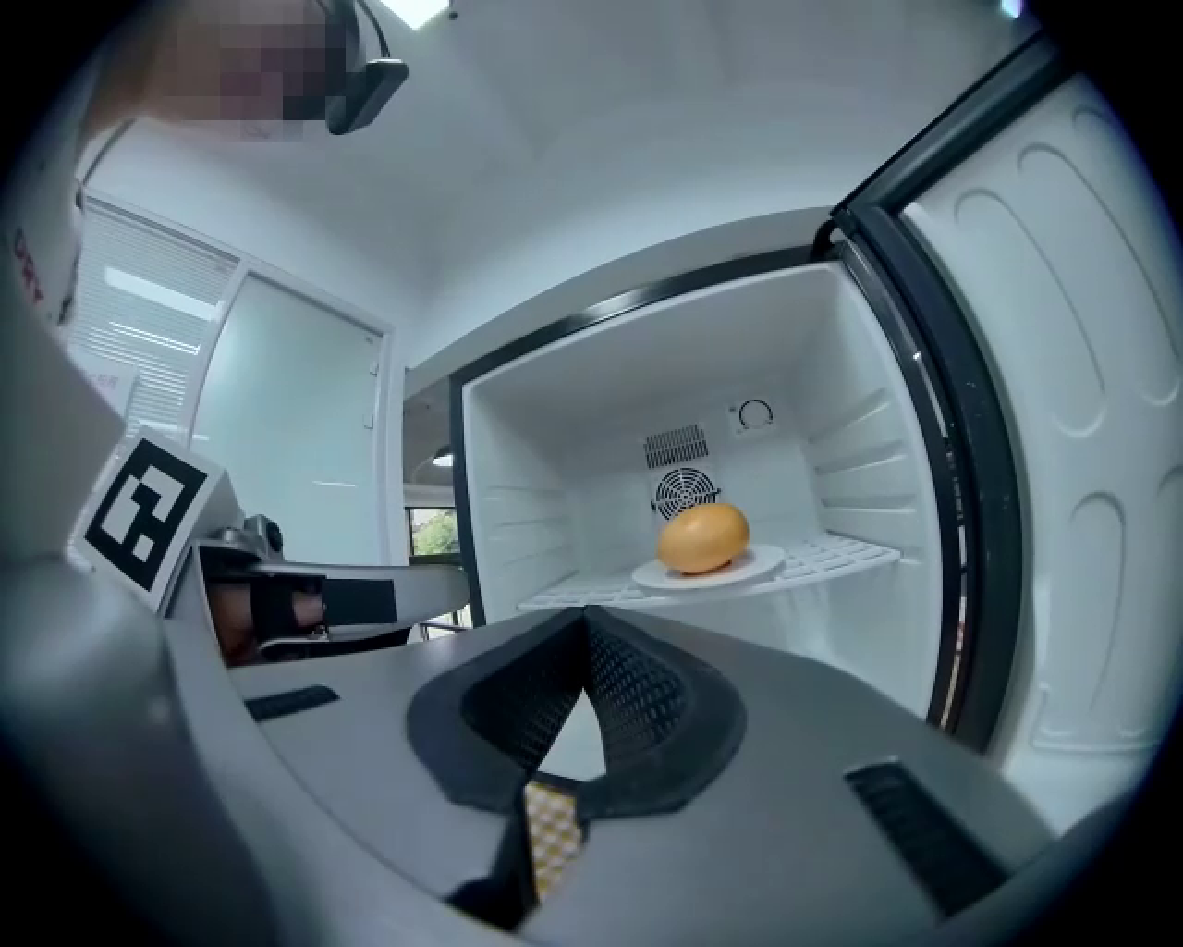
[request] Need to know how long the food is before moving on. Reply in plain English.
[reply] 9.0 centimeters or so.
